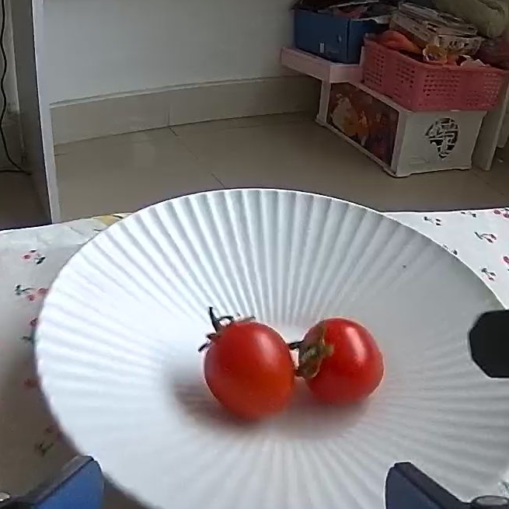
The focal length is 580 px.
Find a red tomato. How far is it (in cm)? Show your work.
Location: (337, 360)
Endpoints: (316, 324), (363, 399)
Size in the image = √((363 - 316)² + (399 - 324)²) = 89 px
True size ≈ 3.8 cm
Distance from the camera = focal length · true size / size in the image = 580 · 3.8 / 89 = 24.8 cm
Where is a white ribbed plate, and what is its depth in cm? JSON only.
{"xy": [294, 479], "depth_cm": 20.8}
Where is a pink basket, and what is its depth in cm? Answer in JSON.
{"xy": [415, 83], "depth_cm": 100.9}
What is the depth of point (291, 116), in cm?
136.9
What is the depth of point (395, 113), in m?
1.100
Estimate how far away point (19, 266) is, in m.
0.312
